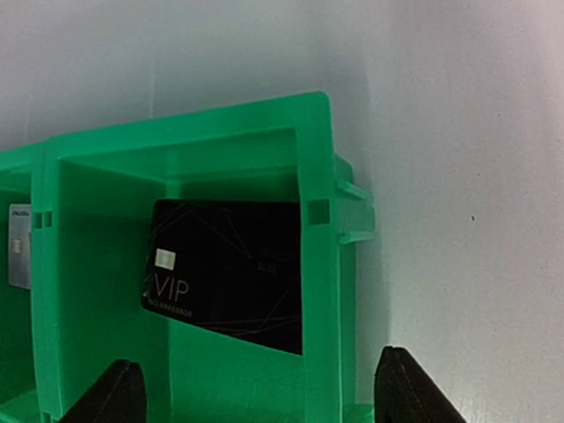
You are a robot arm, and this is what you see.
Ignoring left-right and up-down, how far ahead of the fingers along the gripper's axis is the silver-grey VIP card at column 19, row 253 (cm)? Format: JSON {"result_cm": 13.8}
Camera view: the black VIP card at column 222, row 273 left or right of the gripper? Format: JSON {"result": "left"}
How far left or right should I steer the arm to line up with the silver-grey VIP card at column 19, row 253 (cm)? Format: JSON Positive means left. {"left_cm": 14.6}
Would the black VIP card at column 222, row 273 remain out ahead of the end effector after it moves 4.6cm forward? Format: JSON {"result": true}
